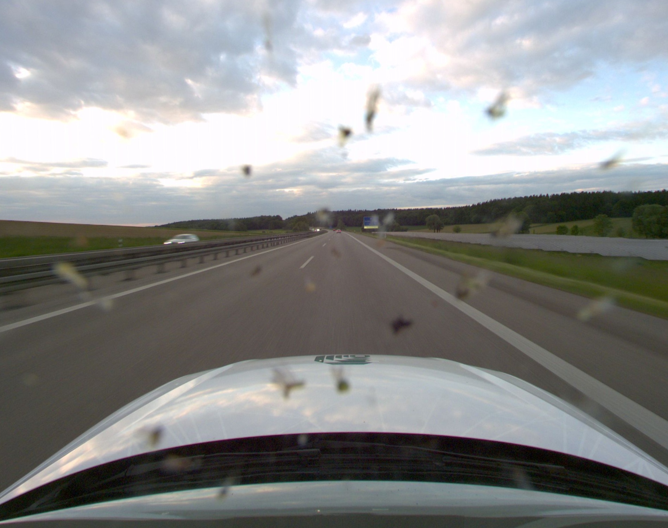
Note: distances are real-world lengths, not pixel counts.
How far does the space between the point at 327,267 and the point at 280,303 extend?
6574 millimetres

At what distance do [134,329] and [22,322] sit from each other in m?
2.26

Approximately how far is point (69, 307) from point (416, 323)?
6867 millimetres

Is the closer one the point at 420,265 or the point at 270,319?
the point at 270,319

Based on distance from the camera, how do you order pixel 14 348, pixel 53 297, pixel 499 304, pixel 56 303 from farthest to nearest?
pixel 53 297 > pixel 56 303 > pixel 499 304 > pixel 14 348

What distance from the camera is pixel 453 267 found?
12651 mm

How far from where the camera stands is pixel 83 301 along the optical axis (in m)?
7.88

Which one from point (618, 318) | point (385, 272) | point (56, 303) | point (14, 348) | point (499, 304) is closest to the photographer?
point (14, 348)

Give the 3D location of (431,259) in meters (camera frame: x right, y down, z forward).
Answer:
(4.55, -0.25, 15.92)

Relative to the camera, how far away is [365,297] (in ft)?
24.4

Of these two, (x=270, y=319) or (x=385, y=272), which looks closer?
(x=270, y=319)

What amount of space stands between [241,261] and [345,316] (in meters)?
12.0

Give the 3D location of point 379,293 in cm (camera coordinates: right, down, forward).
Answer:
(105, 66, 790)

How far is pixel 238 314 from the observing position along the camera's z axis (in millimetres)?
6262

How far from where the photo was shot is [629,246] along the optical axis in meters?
59.3

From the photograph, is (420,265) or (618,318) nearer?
(618,318)

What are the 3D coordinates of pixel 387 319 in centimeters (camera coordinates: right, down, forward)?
(90, 89, 582)

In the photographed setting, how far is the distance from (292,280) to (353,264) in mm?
4607

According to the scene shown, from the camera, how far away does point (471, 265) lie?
13.1m

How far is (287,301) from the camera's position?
7296 mm

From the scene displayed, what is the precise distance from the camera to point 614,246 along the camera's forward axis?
222 feet

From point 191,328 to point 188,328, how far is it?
5cm

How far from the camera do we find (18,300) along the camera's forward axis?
27.8 feet
